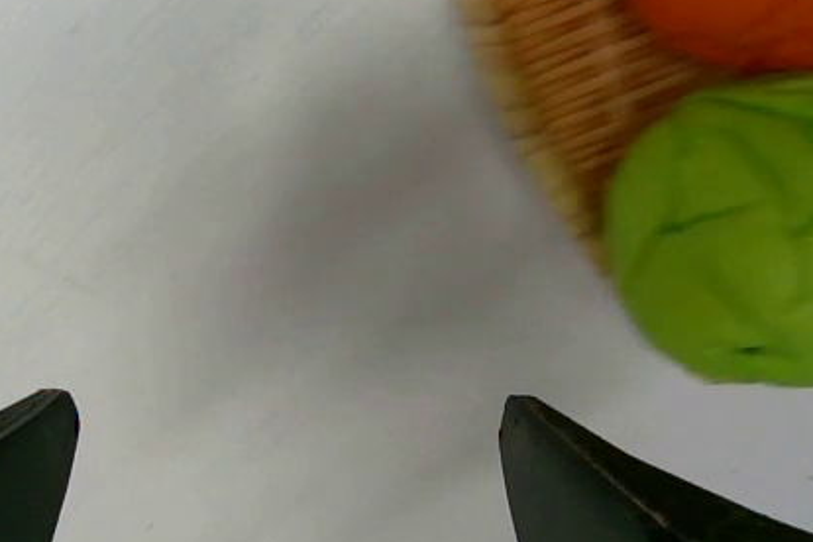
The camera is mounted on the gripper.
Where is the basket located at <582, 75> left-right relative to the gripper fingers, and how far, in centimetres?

Right 7.6 centimetres

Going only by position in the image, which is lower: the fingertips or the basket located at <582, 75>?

The fingertips

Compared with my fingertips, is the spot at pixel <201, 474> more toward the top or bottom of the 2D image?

Bottom

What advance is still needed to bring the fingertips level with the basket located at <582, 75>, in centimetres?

Approximately 9.7 centimetres

